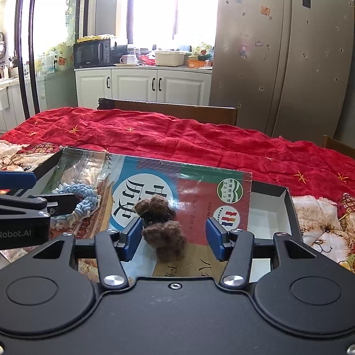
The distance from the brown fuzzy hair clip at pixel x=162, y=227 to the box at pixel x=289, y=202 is 6 inches.
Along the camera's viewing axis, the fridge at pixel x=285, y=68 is 37 inches out.
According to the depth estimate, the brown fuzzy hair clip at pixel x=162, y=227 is 6 inches from the camera.
